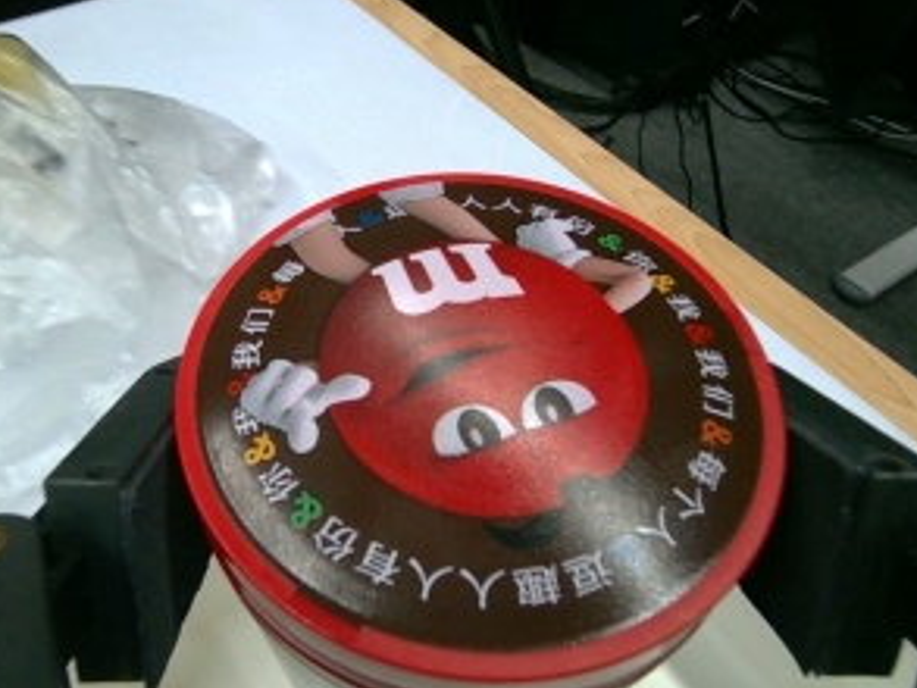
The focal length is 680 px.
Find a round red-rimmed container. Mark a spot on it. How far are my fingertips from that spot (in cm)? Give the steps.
Where the fingertips would meet: pixel (446, 392), depth ~ 11.2 cm
Round red-rimmed container: pixel (483, 423), depth ~ 6.7 cm
Forward = object depth - fingertip depth = 6.7 - 11.2 = -4.5 cm
Right of the fingertips ~ 0.0 cm
Down from the fingertips ~ 0.0 cm
Straight-line distance = sqrt(forward**2 + right**2 + down**2) = sqrt((-4.5)**2 + 0.0**2 + 0.0**2) = 4.5 cm
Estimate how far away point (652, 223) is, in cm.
39.4
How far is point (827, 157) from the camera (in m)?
1.483
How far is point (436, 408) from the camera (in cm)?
6.8
